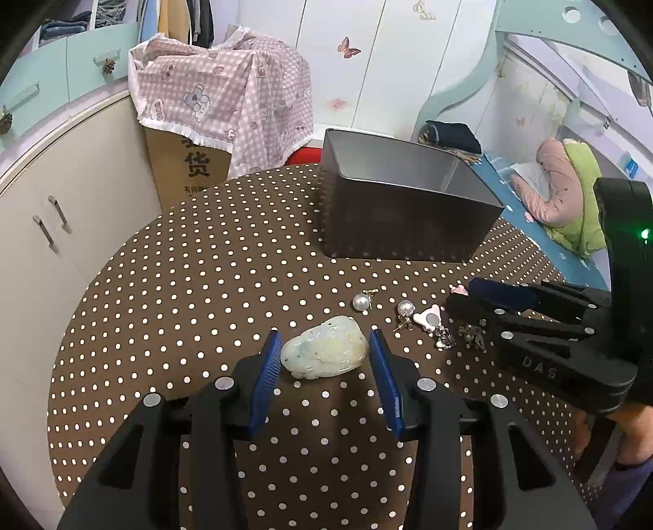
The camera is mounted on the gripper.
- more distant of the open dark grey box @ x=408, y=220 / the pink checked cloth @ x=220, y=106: the pink checked cloth
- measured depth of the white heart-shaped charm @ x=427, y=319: 0.160 m
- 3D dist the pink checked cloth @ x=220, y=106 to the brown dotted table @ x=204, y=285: 0.657 m
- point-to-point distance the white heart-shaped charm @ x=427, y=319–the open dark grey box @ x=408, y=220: 0.070 m
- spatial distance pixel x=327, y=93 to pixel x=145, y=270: 1.432 m
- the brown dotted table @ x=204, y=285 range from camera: 0.158 m
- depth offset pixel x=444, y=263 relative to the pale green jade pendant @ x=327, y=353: 0.092 m
